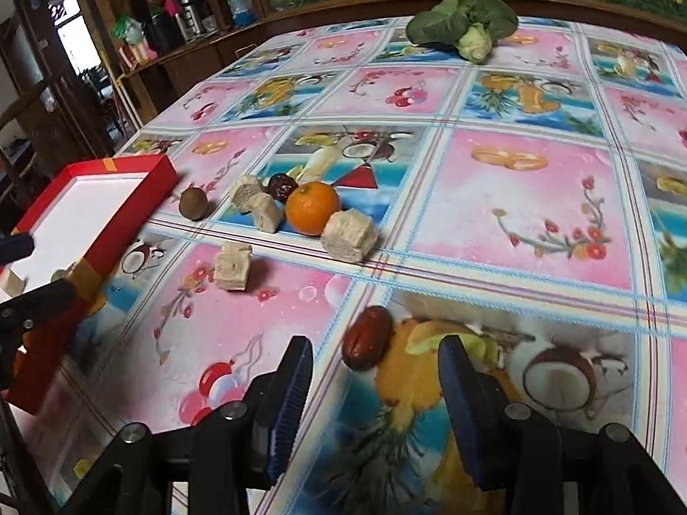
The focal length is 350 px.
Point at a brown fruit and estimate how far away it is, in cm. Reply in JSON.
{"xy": [365, 340], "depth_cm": 14.2}
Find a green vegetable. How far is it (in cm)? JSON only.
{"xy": [469, 24], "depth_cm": 33.2}
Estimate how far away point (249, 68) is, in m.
0.50
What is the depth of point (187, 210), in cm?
23.4
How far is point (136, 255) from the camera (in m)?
0.23
